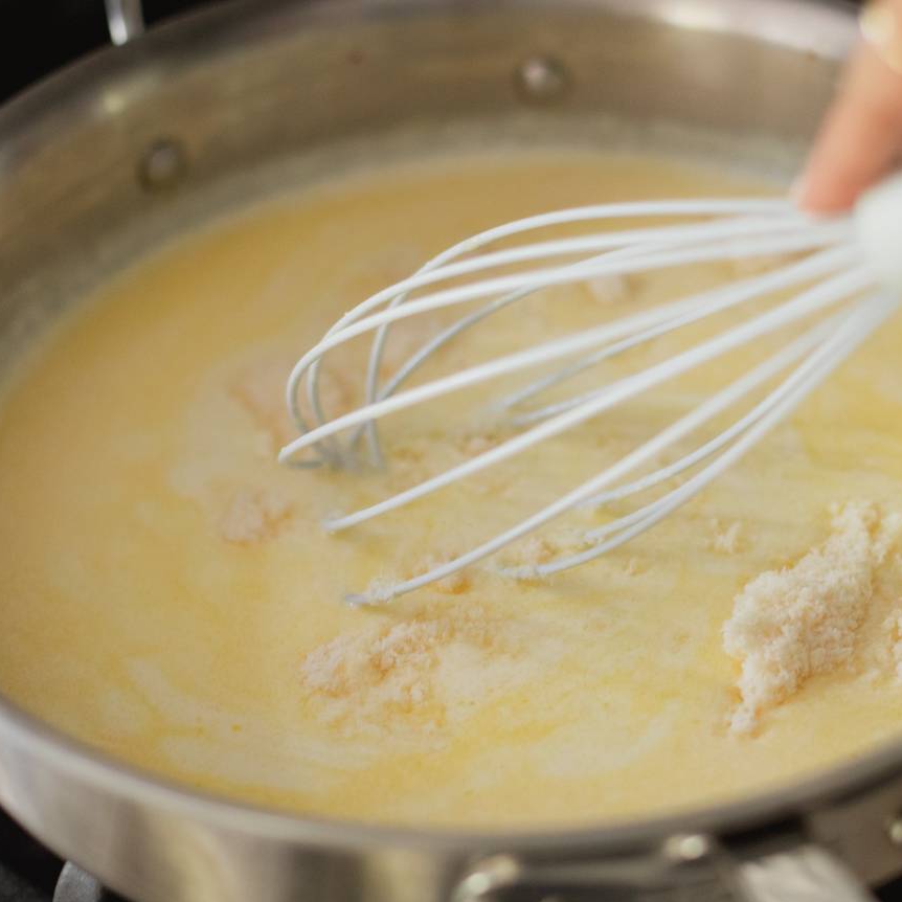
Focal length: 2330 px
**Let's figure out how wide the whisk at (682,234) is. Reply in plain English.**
Looks like 6.9 cm.

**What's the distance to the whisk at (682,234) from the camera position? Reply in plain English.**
Maybe 45.3 cm.

